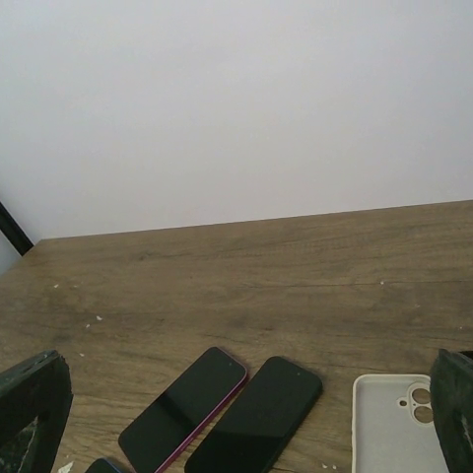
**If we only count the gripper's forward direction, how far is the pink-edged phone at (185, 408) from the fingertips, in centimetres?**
approx. 22.0 centimetres

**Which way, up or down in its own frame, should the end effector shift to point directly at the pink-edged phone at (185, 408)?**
down

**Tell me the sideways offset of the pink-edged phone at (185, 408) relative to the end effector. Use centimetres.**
left by 6.7 centimetres

